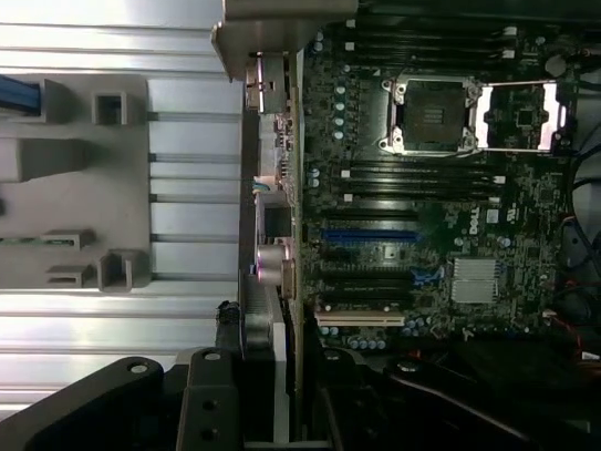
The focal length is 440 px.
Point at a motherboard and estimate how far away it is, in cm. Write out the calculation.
Position in the image: (439, 121)
Opposite edges: (424, 345), (446, 20)
Size in pixels = √((446 − 424)² + (345 − 20)²) = 326 px
Actual size ≈ 31.1 cm
Distance from the camera = focal length × actual size ÷ size in pixels = 440 × 31.1 ÷ 326 = 42.0 cm
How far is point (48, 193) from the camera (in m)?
0.420
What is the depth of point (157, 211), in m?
0.432
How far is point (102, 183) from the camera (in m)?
0.421
